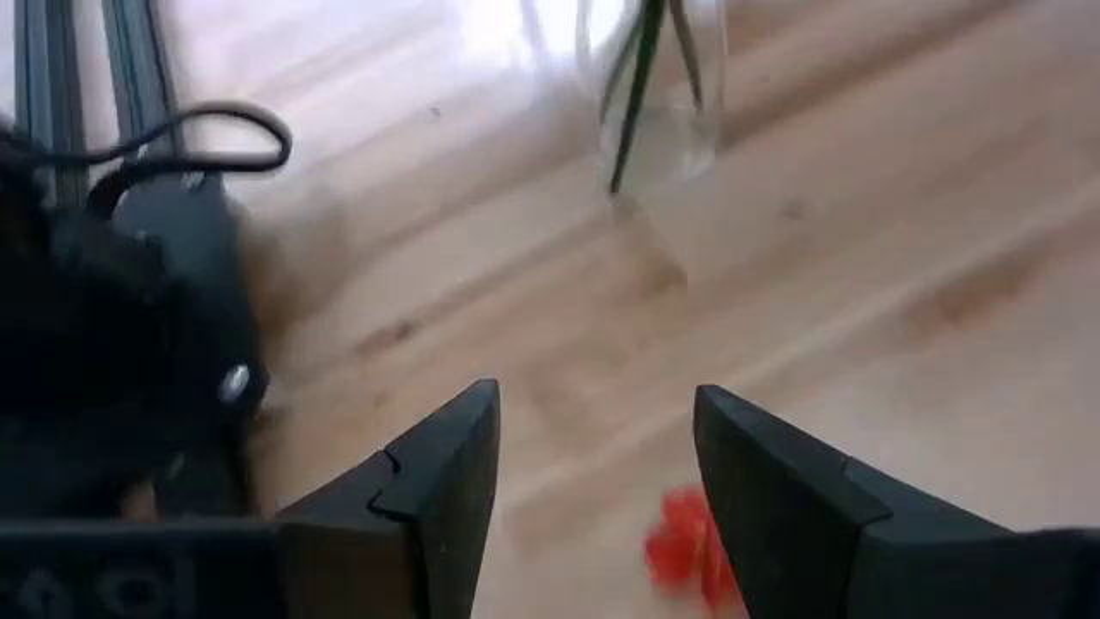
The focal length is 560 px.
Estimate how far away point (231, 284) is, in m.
0.223
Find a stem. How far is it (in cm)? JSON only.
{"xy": [621, 165], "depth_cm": 23.9}
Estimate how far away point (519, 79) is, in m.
0.270
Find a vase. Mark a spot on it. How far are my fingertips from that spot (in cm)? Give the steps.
Where the fingertips would meet: at (605, 411), depth ≈ 11.0 cm
Vase: at (655, 152), depth ≈ 23.9 cm
Ahead = object depth − fingertip depth = 23.9 − 11.0 = 12.9 cm
Right of the fingertips ≈ 3.4 cm
Down from the fingertips ≈ -8.9 cm
Distance = √(ahead² + right² + down²) = √(12.9² + 3.4² + (-8.9)²) = 16.0 cm
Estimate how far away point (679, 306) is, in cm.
20.9
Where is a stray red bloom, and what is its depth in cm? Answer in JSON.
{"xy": [684, 552], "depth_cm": 16.9}
